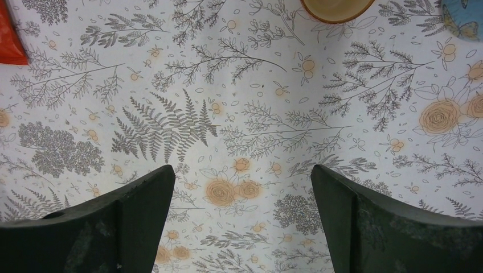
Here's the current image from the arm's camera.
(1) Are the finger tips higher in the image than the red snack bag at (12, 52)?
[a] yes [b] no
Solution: b
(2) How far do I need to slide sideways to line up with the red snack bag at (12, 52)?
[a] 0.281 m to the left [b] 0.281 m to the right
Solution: a
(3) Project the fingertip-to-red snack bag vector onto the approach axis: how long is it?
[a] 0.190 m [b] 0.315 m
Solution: a
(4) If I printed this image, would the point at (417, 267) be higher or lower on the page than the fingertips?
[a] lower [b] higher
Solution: a
